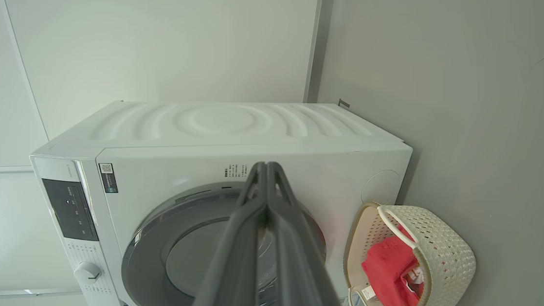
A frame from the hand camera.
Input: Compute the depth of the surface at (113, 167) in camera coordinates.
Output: Approximately 14.5 inches.
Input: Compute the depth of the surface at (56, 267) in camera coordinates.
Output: Approximately 39.7 inches.
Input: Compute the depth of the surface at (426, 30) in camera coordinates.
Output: Approximately 17.2 inches.
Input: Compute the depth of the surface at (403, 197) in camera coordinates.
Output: Approximately 21.3 inches.
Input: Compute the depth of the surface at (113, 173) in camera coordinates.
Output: Approximately 14.7 inches.
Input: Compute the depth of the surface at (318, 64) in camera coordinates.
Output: Approximately 38.9 inches.
